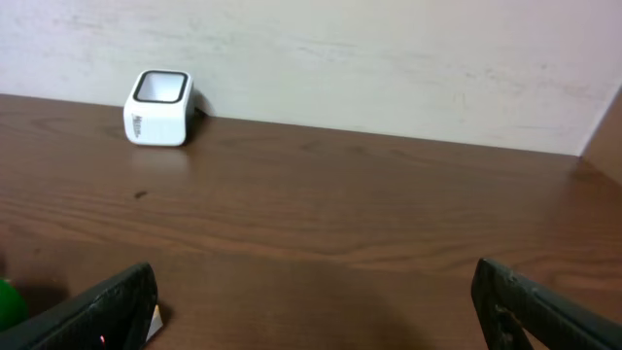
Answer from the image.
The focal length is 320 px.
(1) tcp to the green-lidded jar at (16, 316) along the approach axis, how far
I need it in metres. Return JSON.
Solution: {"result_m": 0.080}
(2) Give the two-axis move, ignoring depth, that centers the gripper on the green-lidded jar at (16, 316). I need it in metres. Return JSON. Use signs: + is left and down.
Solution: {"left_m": 0.198, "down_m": 0.105}
